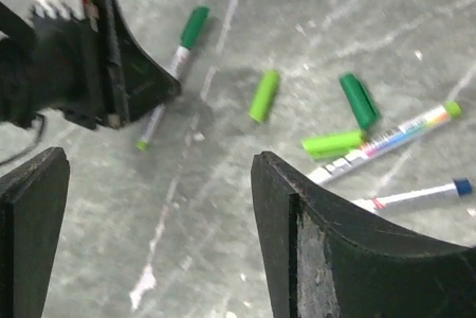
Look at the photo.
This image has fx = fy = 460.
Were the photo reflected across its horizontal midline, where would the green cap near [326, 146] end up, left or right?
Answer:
right
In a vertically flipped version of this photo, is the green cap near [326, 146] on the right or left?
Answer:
right
